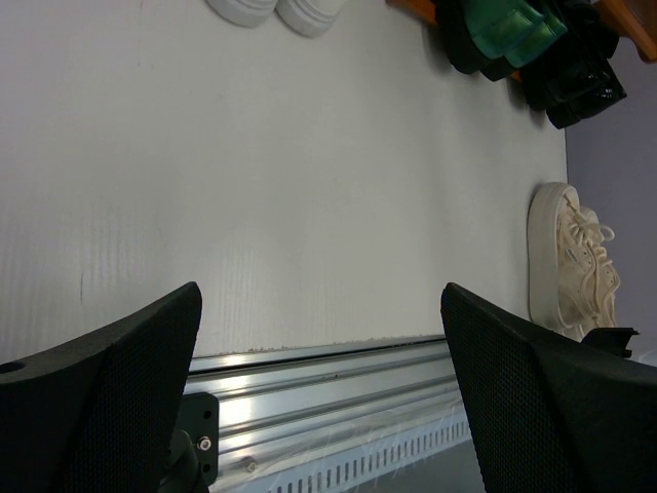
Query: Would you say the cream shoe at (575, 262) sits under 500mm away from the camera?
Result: No.
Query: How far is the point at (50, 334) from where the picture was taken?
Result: The point at (50, 334) sits about 10.2in away.
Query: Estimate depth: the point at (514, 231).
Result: About 25.2in.
